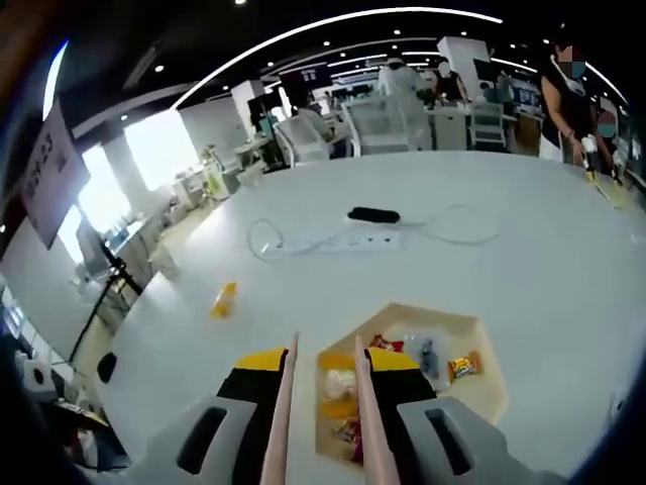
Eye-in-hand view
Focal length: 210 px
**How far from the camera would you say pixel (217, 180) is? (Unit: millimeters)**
3329 millimeters.

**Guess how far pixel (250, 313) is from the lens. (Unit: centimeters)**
Depth: 34.3 centimeters.

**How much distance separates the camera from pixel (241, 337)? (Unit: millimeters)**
307 millimeters or so.

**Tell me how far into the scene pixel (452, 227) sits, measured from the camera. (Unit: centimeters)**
I'd say 37.1 centimeters.

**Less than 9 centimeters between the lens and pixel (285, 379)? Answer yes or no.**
Yes.

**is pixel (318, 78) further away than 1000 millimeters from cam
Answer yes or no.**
Yes.

